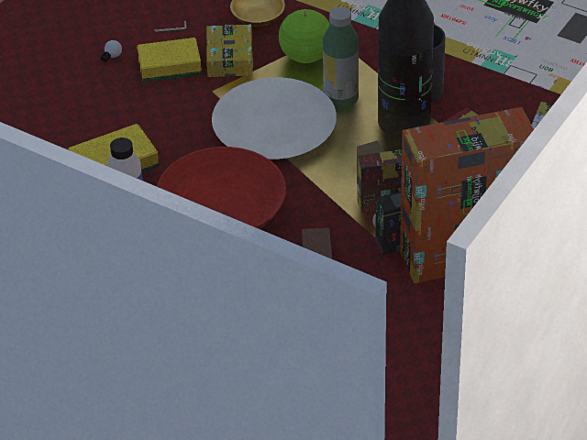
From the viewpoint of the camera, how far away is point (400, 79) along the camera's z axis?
2638mm

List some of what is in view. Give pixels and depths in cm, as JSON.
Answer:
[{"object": "box", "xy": [229, 50], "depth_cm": 281.6}, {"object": "bottle", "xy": [340, 59], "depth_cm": 270.1}]

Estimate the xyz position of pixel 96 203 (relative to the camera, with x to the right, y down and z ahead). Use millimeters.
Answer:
(-204, -17, 1967)

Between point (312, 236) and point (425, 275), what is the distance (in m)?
0.161

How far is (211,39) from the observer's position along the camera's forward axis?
2.836m

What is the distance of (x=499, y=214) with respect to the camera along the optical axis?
174.8 centimetres

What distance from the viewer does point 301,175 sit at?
2661mm

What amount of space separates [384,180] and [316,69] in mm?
323

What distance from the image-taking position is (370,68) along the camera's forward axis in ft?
9.273

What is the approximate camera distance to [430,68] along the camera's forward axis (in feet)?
8.697

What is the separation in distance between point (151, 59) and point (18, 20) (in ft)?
0.837

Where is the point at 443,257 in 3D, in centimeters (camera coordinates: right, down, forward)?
(19.6, 4.9, 248.3)

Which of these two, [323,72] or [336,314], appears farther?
[323,72]

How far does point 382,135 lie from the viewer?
8.916 feet

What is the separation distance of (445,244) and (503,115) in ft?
0.611

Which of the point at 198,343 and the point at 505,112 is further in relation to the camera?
the point at 505,112

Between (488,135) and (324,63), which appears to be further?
(324,63)

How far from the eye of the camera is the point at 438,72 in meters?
2.736
